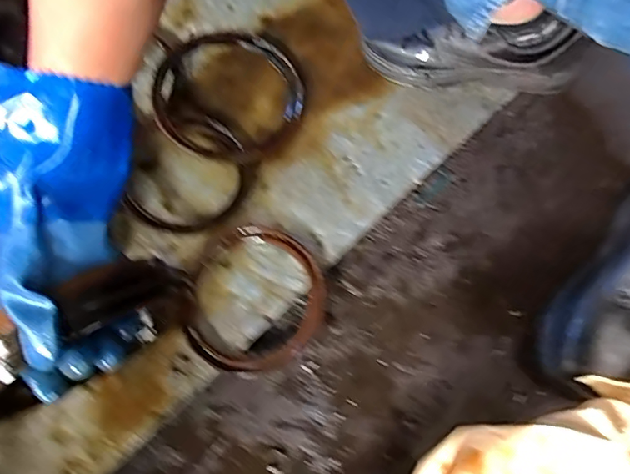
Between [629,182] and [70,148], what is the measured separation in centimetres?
59.8

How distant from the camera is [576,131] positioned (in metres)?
0.603

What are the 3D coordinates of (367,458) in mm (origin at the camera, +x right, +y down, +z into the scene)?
(56, 234, 514)

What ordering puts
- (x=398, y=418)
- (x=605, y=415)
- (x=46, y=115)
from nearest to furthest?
(x=46, y=115) < (x=605, y=415) < (x=398, y=418)

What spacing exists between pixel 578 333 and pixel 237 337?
0.357 meters

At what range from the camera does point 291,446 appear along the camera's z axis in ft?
1.711

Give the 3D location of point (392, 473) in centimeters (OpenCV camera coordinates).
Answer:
(8.1, 24.6, 50.7)

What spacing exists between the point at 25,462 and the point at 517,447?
19.39 inches

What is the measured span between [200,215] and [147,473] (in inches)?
11.30

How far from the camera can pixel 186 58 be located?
640 mm

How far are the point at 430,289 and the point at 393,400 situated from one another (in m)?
0.130

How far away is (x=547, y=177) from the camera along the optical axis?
0.591 metres

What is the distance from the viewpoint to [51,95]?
33.3 centimetres

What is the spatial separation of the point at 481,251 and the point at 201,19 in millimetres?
476

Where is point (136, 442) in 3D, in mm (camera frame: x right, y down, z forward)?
(-187, 215, 509)

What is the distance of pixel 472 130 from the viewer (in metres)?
0.598

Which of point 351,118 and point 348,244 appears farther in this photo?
point 351,118

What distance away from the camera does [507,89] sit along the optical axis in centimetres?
62.1

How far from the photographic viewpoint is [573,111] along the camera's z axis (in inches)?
24.00

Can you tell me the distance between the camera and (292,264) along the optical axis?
55.6 centimetres

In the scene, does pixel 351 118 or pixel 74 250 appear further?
pixel 351 118

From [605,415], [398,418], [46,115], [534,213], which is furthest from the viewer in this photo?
[534,213]

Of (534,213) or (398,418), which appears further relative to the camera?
(534,213)
